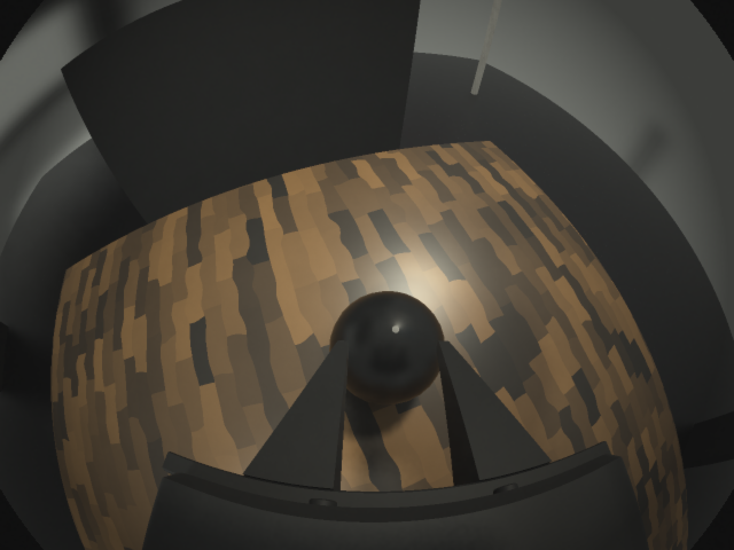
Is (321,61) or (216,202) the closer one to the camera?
(216,202)

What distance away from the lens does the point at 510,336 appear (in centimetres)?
19.0

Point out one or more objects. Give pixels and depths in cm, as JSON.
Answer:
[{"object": "ball", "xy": [389, 346], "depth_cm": 11.7}]

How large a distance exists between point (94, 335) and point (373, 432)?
0.285m

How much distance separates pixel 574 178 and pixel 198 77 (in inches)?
99.92

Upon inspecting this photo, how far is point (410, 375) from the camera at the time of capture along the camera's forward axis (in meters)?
0.117

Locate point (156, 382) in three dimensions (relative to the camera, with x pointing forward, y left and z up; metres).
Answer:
(0.152, 0.169, -0.086)

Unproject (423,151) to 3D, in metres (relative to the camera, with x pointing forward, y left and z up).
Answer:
(0.312, -0.074, 0.160)

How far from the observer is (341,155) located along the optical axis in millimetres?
607

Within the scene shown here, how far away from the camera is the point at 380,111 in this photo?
53.6cm

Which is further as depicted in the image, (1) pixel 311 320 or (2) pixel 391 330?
(1) pixel 311 320

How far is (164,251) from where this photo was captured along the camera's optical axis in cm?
21.6

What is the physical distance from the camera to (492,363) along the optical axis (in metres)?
0.178

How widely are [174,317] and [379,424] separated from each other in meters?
0.184

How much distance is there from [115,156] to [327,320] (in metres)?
0.573

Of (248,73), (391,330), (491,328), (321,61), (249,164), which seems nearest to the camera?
(391,330)

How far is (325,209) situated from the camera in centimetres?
24.9

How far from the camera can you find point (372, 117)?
54.3 cm
